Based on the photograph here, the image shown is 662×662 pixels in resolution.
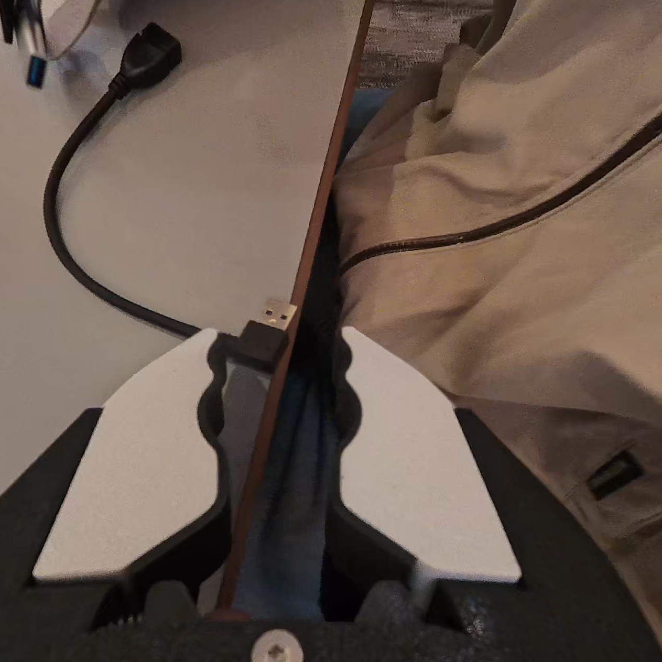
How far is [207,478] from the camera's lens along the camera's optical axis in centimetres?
7.2

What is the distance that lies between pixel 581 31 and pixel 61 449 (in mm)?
249

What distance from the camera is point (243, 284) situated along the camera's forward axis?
6.61 inches

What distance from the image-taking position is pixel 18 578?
53mm

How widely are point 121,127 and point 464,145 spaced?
0.621 feet

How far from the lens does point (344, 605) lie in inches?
5.93

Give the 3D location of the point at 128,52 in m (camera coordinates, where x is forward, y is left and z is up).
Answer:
(0.204, 0.100, 0.133)

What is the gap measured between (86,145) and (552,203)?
22.1 cm

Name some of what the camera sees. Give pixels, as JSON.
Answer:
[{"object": "black cable", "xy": [51, 188]}]

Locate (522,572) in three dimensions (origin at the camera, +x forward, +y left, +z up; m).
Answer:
(0.063, -0.027, -0.036)

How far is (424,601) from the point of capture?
63 mm

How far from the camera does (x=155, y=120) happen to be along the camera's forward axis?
20.3cm

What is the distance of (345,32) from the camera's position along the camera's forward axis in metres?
0.23

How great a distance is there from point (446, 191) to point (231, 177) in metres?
0.14

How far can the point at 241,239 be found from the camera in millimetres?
177
